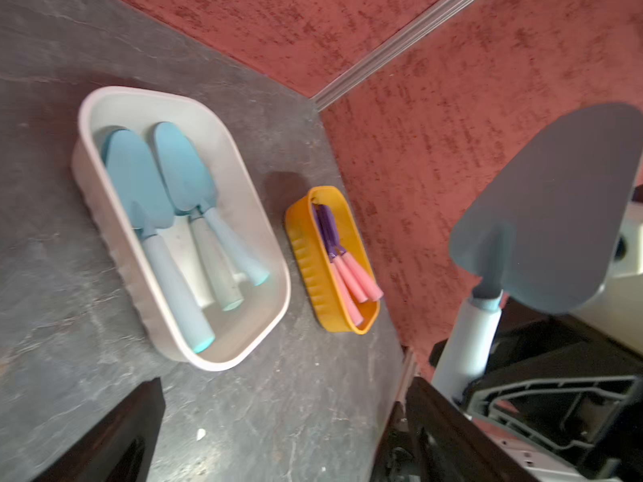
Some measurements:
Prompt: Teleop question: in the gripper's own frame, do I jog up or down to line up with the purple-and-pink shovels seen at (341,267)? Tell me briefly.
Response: Go down.

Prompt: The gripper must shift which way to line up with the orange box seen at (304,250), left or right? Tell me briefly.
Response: Right, I think.

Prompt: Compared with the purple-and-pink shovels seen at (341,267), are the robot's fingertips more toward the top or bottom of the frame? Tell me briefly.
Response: The robot's fingertips are nearer the bottom of the frame than the purple-and-pink shovels seen at (341,267).

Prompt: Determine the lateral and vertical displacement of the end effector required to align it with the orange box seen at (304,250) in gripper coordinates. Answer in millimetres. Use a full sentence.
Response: The gripper should go 37 millimetres to the right and 130 millimetres down.

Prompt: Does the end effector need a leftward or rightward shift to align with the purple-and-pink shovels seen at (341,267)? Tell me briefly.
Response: The answer is right.

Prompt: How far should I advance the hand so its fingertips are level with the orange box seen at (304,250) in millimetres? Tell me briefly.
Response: 327 millimetres or so.

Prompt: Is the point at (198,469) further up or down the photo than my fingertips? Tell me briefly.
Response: The point at (198,469) is further down in the photo.

